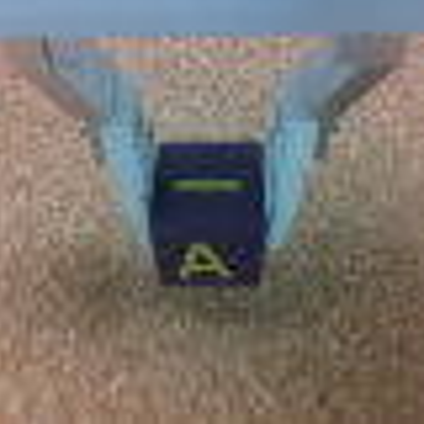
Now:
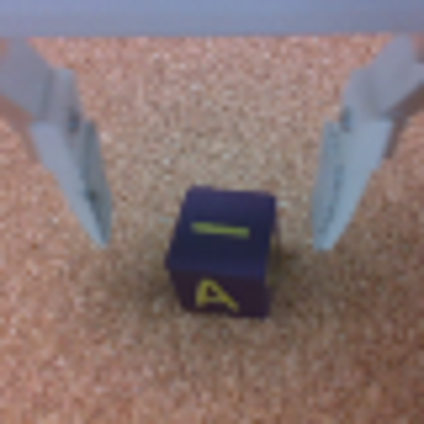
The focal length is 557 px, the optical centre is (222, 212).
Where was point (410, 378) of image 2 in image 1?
[364, 302]
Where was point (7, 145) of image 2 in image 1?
out of view
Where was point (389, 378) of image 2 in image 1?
[347, 302]
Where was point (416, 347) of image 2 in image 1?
[369, 277]
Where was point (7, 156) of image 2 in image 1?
out of view
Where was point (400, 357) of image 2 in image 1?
[356, 286]
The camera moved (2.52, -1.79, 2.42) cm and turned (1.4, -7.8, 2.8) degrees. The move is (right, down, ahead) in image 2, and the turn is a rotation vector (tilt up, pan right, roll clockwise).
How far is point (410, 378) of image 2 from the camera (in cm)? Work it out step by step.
Same point in image 1: (364, 302)
Lens distortion: small
Corrected for the turn = (364, 302) rotated by (-1.4, 7.8, -2.8) degrees = (454, 311)
Shift in y = 311 - 378 = -67 px
Pixels from centre = 311 - 212 = 99 px
Depth = (focal length · move down - pixels from centre · move ahead) / shift = (557 · (-1.79) - 99 · 2.42) / (-67) = (-997.03 - 239.58) / (-67) = -1236.61 / (-67) = 18.5 cm
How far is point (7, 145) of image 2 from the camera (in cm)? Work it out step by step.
Same point in image 1: out of view, so can't triangulate
Estimated depth ≈ 27.4 cm
